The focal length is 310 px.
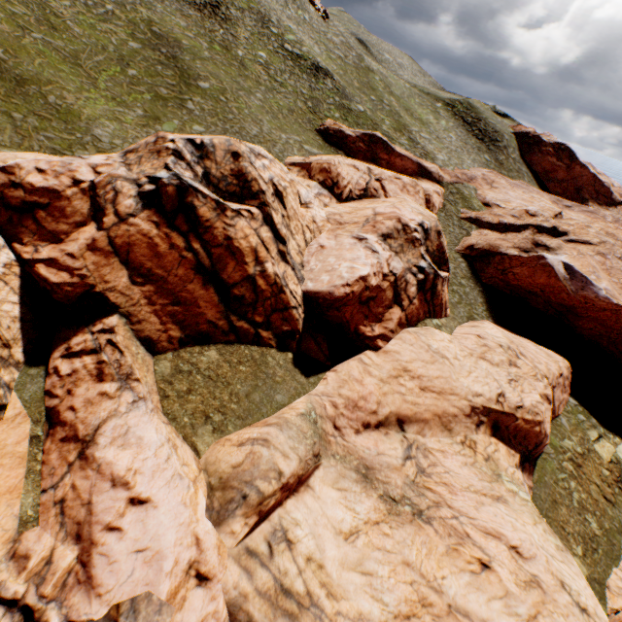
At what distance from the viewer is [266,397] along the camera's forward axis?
56.1ft

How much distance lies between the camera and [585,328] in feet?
108

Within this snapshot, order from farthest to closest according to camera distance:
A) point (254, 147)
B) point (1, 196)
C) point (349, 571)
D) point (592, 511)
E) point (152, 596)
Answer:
point (592, 511) → point (254, 147) → point (1, 196) → point (349, 571) → point (152, 596)

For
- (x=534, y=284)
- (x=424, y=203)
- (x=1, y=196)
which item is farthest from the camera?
(x=424, y=203)

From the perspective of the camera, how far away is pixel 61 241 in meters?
14.4

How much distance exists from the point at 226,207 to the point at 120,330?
8235 mm

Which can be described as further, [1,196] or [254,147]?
[254,147]

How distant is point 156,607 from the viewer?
9.78 m

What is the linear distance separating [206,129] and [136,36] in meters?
13.8

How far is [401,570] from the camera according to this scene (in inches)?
497

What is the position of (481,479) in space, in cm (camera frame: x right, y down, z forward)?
(914, 904, 1667)

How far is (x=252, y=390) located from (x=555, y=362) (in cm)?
2608

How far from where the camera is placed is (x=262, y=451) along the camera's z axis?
1390cm

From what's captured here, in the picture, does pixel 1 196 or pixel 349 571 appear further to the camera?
pixel 1 196

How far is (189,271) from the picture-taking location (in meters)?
16.3

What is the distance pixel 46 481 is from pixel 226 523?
7154 mm

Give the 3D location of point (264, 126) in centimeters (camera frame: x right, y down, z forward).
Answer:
(-472, -1883, 3180)

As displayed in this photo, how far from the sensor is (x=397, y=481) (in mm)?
15664

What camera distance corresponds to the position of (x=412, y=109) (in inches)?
2125

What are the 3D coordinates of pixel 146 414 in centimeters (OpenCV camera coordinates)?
(-739, 464, 1395)

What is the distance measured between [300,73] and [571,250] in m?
39.6

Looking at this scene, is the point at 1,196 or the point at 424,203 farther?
the point at 424,203

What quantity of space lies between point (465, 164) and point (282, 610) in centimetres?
5881
